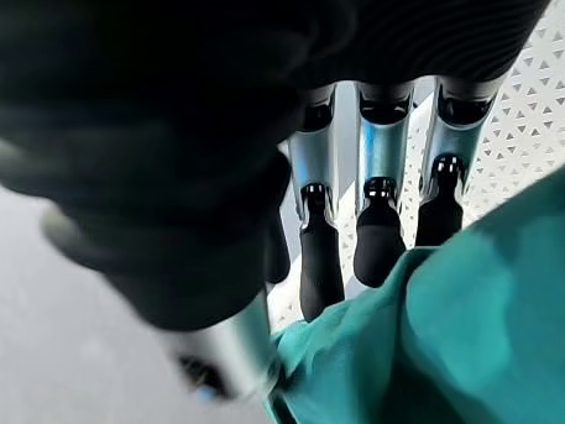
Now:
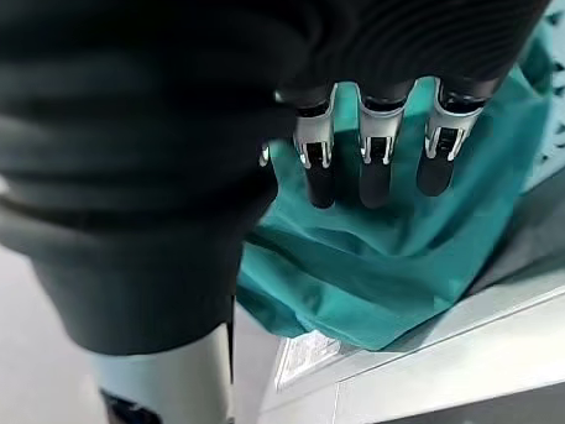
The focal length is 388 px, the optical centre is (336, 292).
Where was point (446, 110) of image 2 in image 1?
on the gripper
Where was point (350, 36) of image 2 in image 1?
on the gripper
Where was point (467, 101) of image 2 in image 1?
on the gripper
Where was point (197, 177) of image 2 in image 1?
on the gripper
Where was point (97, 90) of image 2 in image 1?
on the gripper
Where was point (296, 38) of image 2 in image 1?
on the gripper
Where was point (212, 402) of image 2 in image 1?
on the gripper
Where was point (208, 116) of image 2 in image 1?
on the gripper
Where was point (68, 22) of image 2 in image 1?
on the gripper
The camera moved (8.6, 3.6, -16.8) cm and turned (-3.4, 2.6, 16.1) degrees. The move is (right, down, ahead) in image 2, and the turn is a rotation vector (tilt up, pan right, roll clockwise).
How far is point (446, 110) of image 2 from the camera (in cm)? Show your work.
In image 1: it moves with the camera, so can't triangulate
Estimated depth ≈ 11.4 cm
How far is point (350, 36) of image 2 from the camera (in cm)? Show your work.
In image 1: it moves with the camera, so can't triangulate
Estimated depth ≈ 6.3 cm
